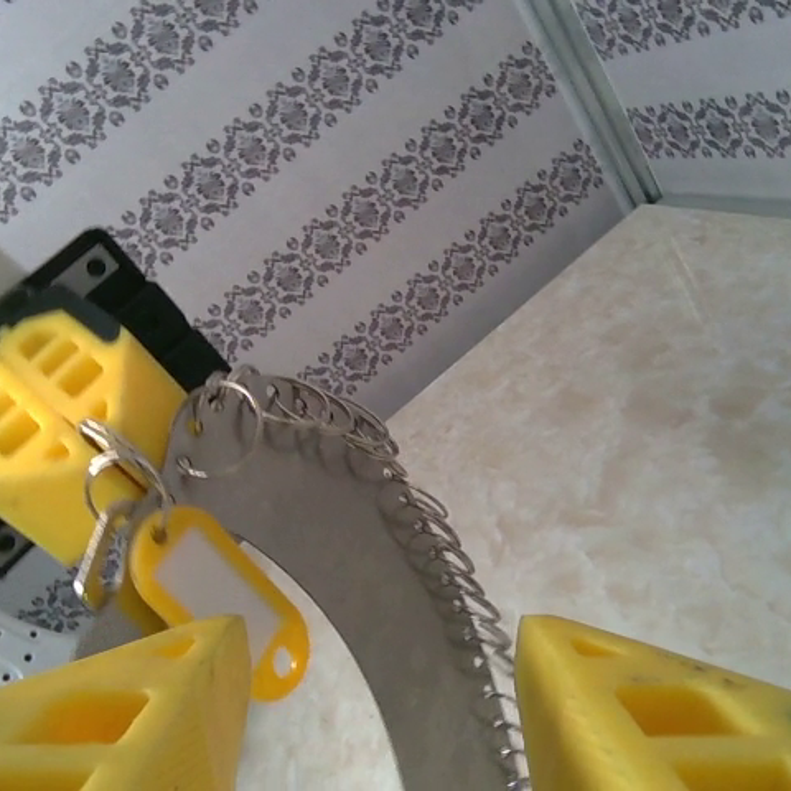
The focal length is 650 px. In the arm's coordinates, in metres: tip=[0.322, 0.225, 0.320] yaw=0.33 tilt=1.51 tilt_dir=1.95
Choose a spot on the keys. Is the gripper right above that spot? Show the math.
Keys: at (208, 602)
Where the gripper would land: below the picture
Gap right in the picture ≈ -0.045 m
Gap up in the picture ≈ 0.032 m
Picture right, in the arm's axes = (cos(yaw), sin(yaw)) = (cos(0.33), sin(0.33)) = (0.946, 0.324)
Picture up, in the arm's axes = (-sin(yaw), cos(yaw)) = (-0.324, 0.946)
Move = gap right · picture right + gap up · picture up = -0.045 · (0.946, 0.324) + 0.032 · (-0.324, 0.946) = (-0.053, 0.016) m
Target = tip + move = (0.322, 0.225) + (-0.053, 0.016) = (0.269, 0.241) m
Length of the move = √((-0.053)² + 0.016²) = 0.055 m
Lined up (within 0.02 m)? 0.055 ≥ 0.02, so no
